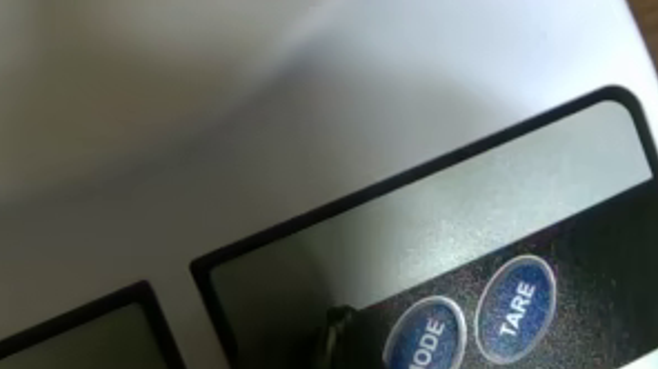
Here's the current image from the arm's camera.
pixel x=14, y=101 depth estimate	9.0 centimetres.
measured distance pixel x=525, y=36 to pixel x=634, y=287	4.0 centimetres.
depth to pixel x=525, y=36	10.2 centimetres.
